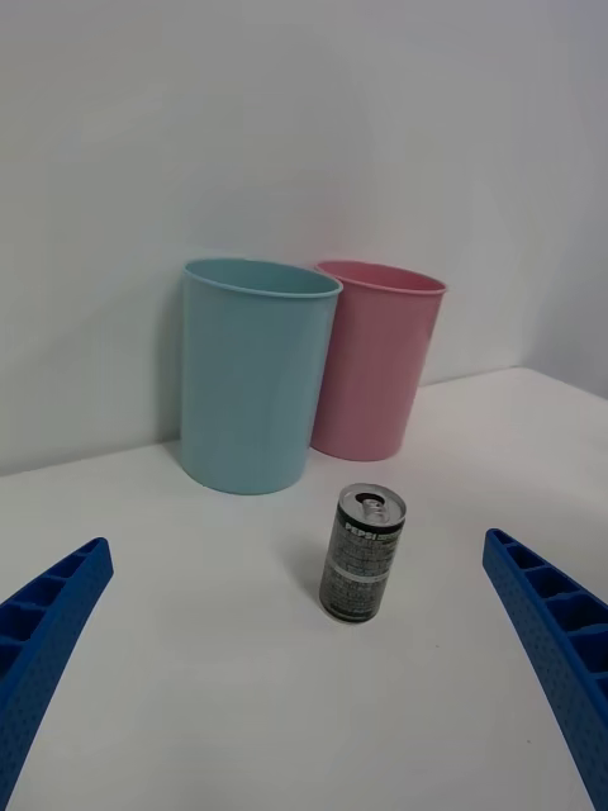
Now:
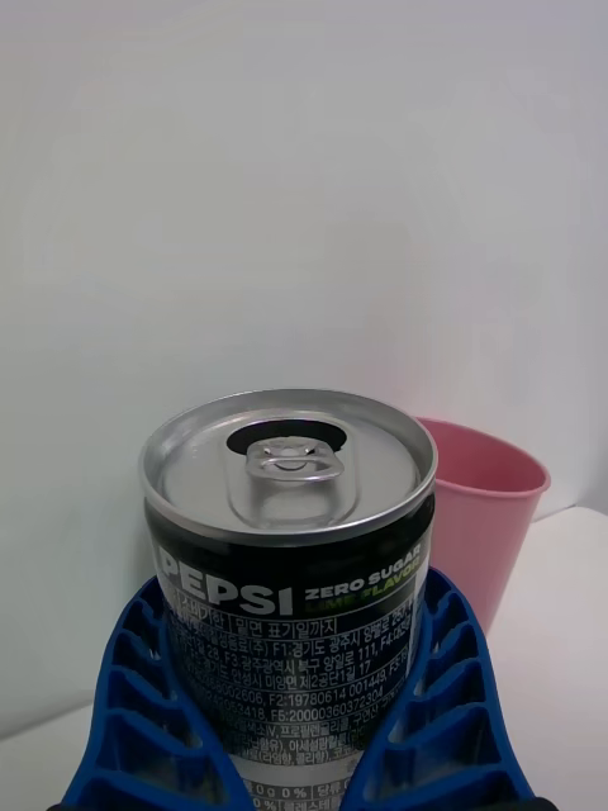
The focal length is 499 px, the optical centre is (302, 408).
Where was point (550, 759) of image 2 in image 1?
[445, 484]
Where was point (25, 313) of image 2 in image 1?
[81, 151]
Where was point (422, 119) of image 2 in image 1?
[356, 9]
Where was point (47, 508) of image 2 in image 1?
[99, 293]
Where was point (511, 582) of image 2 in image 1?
[447, 404]
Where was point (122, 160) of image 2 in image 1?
[136, 42]
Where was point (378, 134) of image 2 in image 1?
[320, 22]
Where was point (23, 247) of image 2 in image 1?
[78, 104]
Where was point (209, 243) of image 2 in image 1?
[198, 107]
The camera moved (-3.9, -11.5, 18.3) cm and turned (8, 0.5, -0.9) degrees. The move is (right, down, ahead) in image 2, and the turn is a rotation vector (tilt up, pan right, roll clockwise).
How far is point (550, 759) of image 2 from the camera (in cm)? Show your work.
In image 1: (445, 484)
Lens distortion: small
With the camera's turn undone = (445, 484) rotated by (-8, -0.5, 0.9) degrees = (443, 559)
Disparity in y = 559 − 759 = -200 px
Pixels from centre = 559 − 408 = 151 px
Depth = (focal length × move down − pixels from centre × move ahead) / disparity = (499 × (-11.5) − 151 × 18.3) / (-200) = (-5738.5 − 2763.3) / (-200) = -8501.8 / (-200) = 42.5 cm
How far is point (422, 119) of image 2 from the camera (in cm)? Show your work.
In image 1: (356, 9)
Lens distortion: small
With the camera's turn undone = (356, 9) rotated by (-8, -0.5, 0.9) degrees = (352, 113)
Disparity in x = 352 − 422 = -70 px
Pixels from centre = 352 − 302 = 50 px
Depth = (focal length × move right − pixels from centre × move ahead) / disparity = (499 × (-3.9) − 50 × 18.3) / (-70) = (-1946.1 − 915) / (-70) = -2861.1 / (-70) = 40.9 cm
